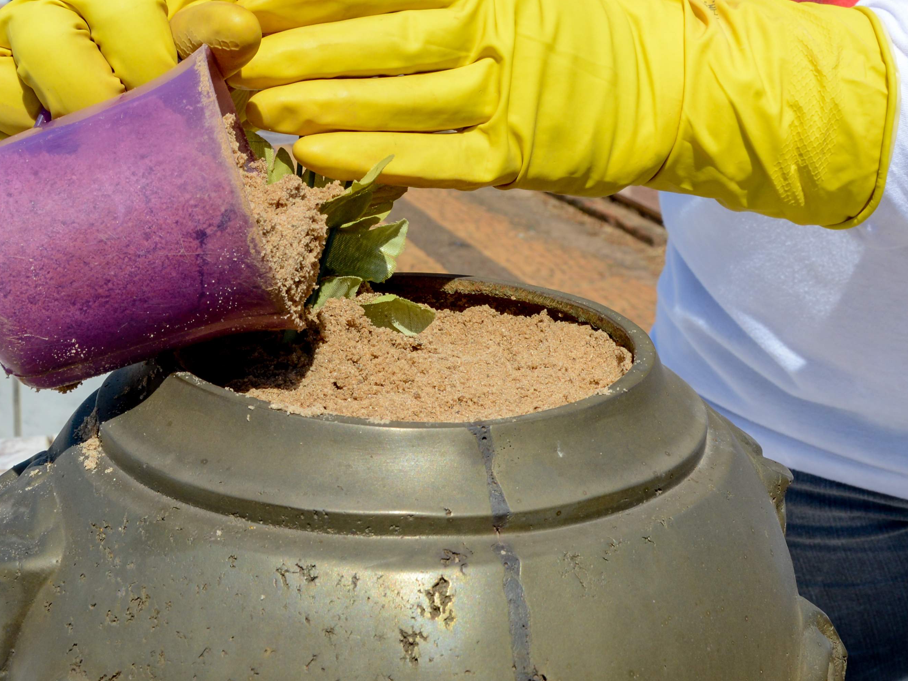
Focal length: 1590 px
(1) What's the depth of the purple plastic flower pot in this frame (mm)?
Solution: 662 mm
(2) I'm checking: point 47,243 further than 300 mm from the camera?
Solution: yes
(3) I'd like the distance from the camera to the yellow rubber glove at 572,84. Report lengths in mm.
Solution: 721 mm
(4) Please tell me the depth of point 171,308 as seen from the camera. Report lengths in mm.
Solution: 675 mm
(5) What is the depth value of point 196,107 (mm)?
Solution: 665 mm
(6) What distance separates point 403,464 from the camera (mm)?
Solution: 638 mm
